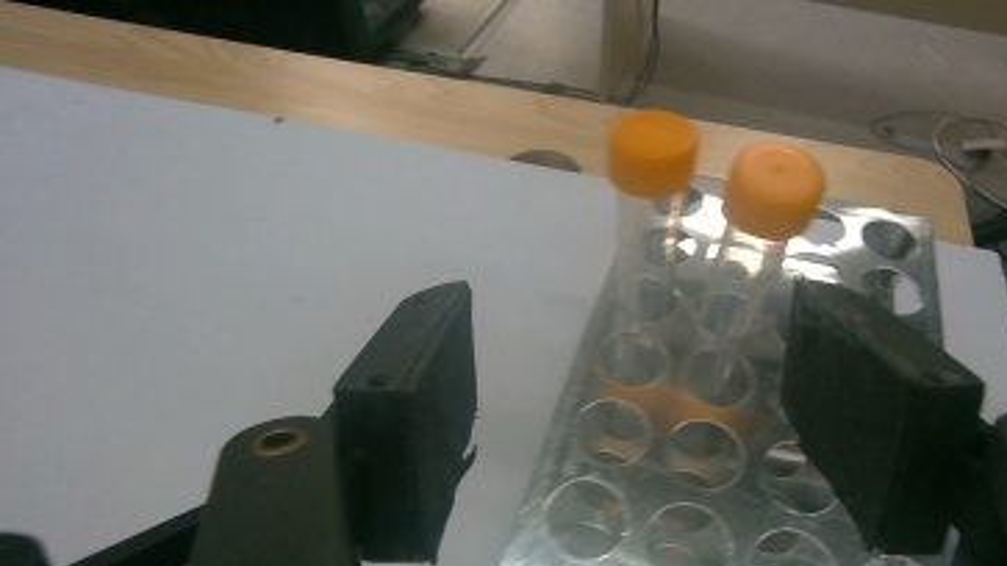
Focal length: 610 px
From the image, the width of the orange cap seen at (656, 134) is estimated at 1.9 centimeters.
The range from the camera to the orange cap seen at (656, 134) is 13.7 centimeters.
